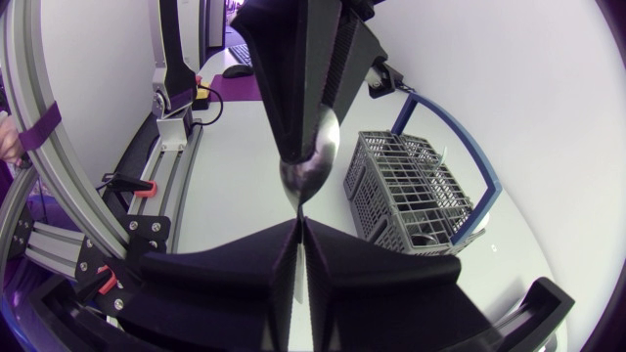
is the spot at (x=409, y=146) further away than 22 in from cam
No
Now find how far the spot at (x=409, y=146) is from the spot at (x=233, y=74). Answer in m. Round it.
They're about 0.67 m apart.
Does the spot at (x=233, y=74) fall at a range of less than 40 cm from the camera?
No
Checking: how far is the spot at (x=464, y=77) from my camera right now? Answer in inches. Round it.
26 in or so.
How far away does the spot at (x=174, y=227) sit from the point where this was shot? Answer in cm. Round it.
Somewhere near 28 cm.
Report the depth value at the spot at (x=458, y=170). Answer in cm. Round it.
Somewhere near 53 cm.
